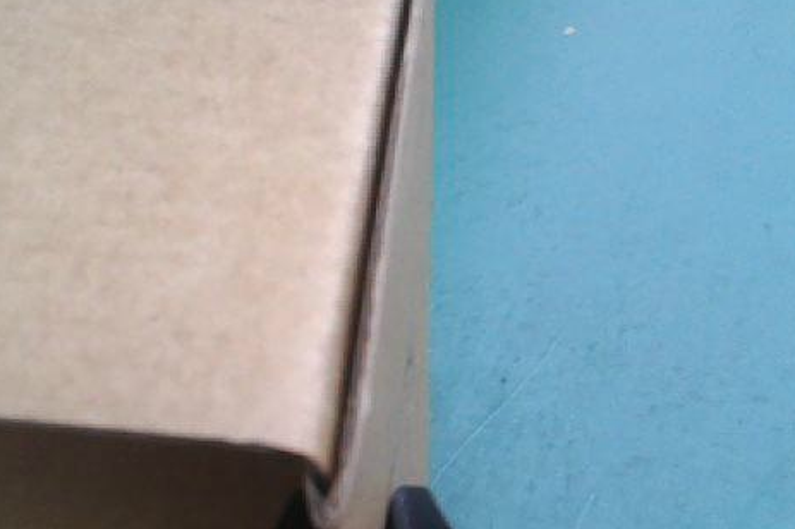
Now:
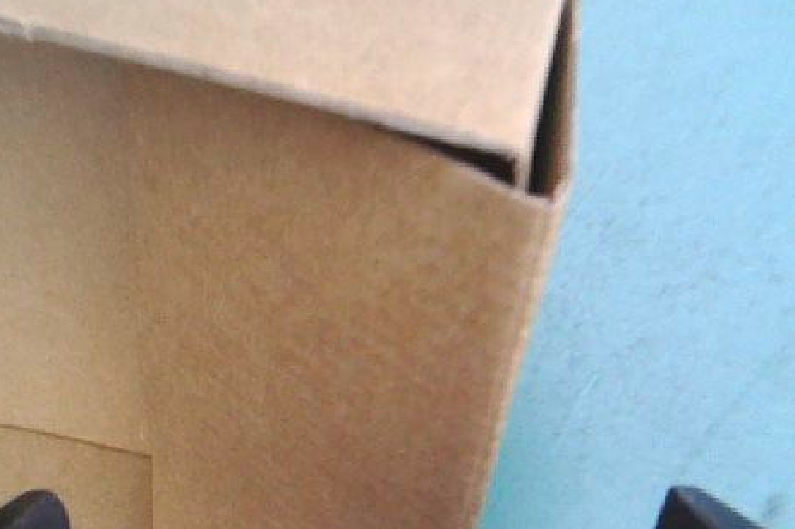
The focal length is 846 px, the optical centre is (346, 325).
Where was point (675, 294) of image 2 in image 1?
[664, 413]
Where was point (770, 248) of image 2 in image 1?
[749, 370]
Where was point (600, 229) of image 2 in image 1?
[584, 353]
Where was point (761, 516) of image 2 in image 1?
out of view
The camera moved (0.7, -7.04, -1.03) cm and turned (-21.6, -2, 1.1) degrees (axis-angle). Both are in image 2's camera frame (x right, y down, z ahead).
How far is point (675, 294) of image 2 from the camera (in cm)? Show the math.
Match in image 1: (664, 413)
Lens distortion: small
Without the rotation = (664, 413) rotated by (21.6, 2, -1.1) degrees = (709, 80)
Shift in y = 80 - 294 = -214 px
Pixels from centre = 80 - 325 = -245 px
Depth = (focal length × move down - pixels from centre × move ahead) / shift = (846 × (-7.04) - (-245) × (-1.03)) / (-214) = (-5955.84 - 252.35) / (-214) = -6208.19 / (-214) = 29.0 cm
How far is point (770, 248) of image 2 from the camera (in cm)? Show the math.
Match in image 1: (749, 370)
Lens distortion: small
Without the rotation = (749, 370) rotated by (21.6, 2, -1.1) degrees = (808, 30)
Shift in y = 30 - 248 = -218 px
Pixels from centre = 30 - 325 = -295 px
Depth = (focal length × move down - pixels from centre × move ahead) / shift = (846 × (-7.04) - (-295) × (-1.03)) / (-218) = (-5955.84 - 303.85) / (-218) = -6259.69 / (-218) = 28.7 cm
